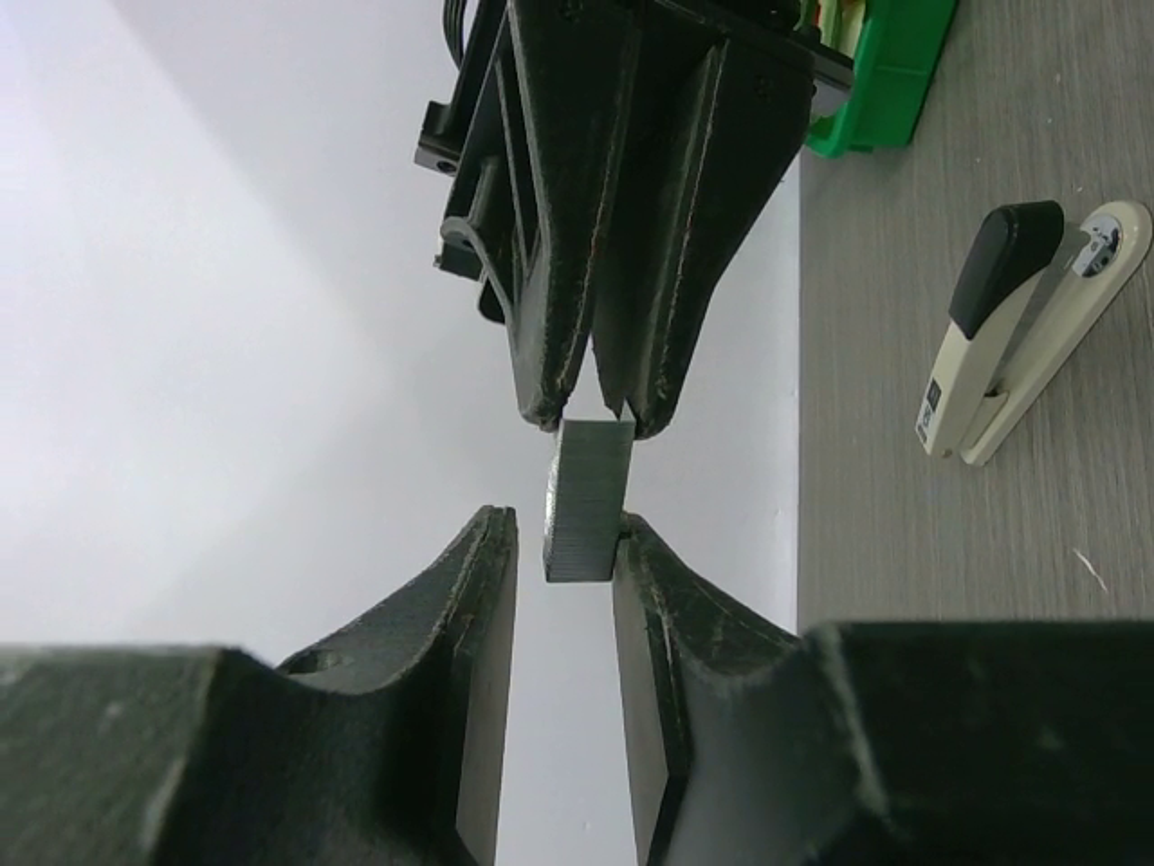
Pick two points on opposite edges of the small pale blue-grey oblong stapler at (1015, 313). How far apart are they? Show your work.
Actual size: about 6.9 cm
Edge pixels: (962, 272), (1070, 356)
Apparent size = sqrt((1070 - 962)^2 + (356 - 272)^2) = 137 px
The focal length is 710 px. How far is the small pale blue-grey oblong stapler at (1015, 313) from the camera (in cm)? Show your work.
Distance = focal length * actual size / apparent size = 710 * 6.9 / 137 = 35.8 cm
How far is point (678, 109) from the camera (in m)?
0.140
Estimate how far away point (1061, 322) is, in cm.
34.3
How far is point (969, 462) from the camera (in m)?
0.404
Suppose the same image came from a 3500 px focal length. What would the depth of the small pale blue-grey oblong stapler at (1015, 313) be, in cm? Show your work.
Distance = focal length * actual size / apparent size = 3500 * 6.9 / 137 = 176.3 cm
